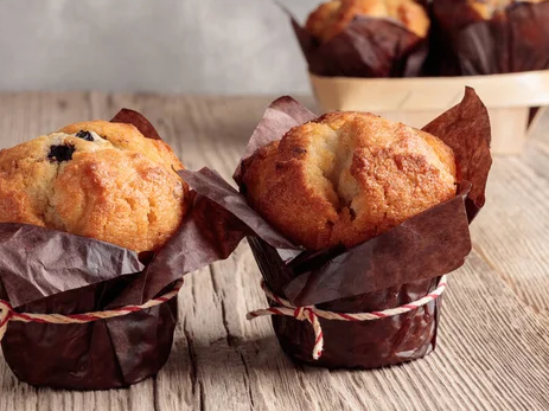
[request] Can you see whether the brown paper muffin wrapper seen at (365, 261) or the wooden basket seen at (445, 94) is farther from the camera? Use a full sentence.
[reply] Measured from the camera, the farther of the brown paper muffin wrapper seen at (365, 261) and the wooden basket seen at (445, 94) is the wooden basket.
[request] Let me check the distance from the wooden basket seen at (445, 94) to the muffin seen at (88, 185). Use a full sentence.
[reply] In the real scene, the wooden basket seen at (445, 94) and the muffin seen at (88, 185) are separated by 35.2 cm, point to point.
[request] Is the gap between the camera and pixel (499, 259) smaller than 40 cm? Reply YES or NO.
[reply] NO
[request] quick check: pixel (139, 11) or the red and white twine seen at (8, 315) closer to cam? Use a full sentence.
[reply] In the comparison between pixel (139, 11) and the red and white twine seen at (8, 315), the closer to the camera is the red and white twine seen at (8, 315).
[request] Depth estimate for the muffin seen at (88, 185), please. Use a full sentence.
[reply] The image puts the muffin seen at (88, 185) at a depth of 54.3 cm.
